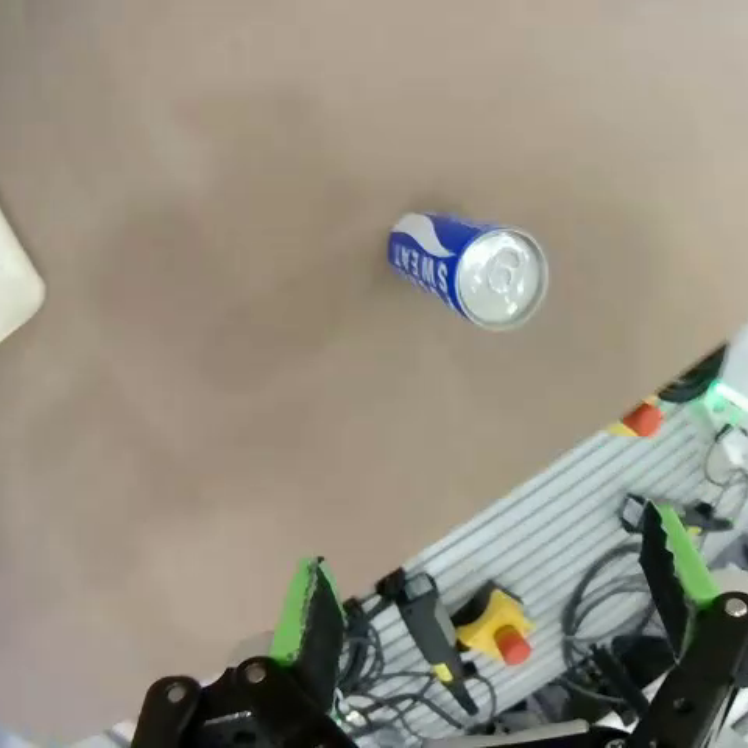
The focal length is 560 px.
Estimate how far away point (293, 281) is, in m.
0.371
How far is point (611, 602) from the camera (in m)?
0.815
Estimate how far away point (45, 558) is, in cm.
36.0
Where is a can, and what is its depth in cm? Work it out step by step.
Pixel: (485, 268)
Endpoints: (446, 305), (486, 225)
Size in pixels = √((486 − 446)² + (305 − 225)²) = 89 px
Physical size ≈ 4.7 cm
Distance = focal length × physical size / size in pixels = 560 × 4.7 / 89 = 29.6 cm
